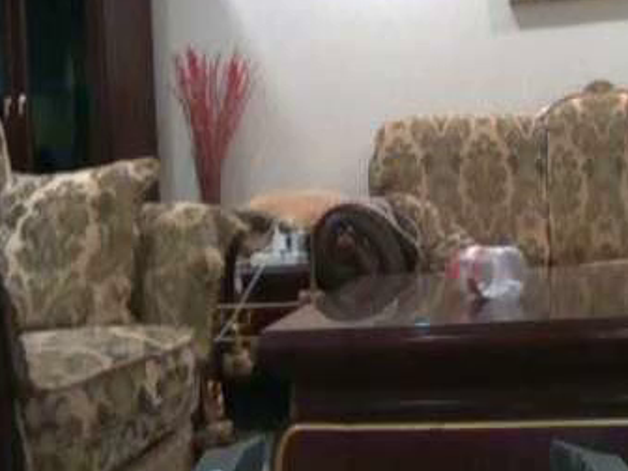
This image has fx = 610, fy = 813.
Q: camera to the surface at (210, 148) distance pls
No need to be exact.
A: 3.0 meters
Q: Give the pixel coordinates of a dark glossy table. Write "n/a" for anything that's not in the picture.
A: (559, 346)
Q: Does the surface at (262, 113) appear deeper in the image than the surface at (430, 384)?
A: Yes
